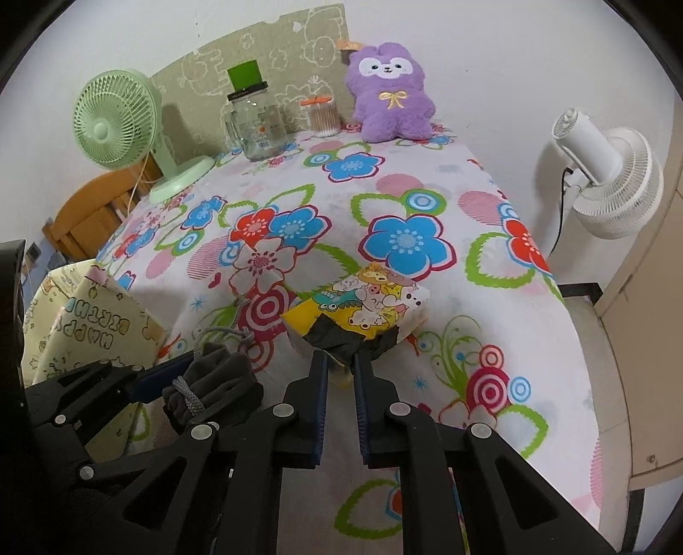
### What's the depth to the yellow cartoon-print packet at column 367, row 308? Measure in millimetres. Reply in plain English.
The yellow cartoon-print packet at column 367, row 308 appears at a camera distance of 137 mm.

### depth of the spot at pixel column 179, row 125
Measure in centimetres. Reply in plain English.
The z-distance from the camera to the spot at pixel column 179, row 125 is 45.7 cm.

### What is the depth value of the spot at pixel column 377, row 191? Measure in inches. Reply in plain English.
The z-distance from the camera to the spot at pixel column 377, row 191 is 10.7 in.

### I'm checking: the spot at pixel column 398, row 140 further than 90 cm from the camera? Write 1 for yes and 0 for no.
0

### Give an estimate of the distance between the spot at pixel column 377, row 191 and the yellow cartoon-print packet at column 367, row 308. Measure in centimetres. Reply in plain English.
The vector from the spot at pixel column 377, row 191 to the yellow cartoon-print packet at column 367, row 308 has a length of 18.2 cm.

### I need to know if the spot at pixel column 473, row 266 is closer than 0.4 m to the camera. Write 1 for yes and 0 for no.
1

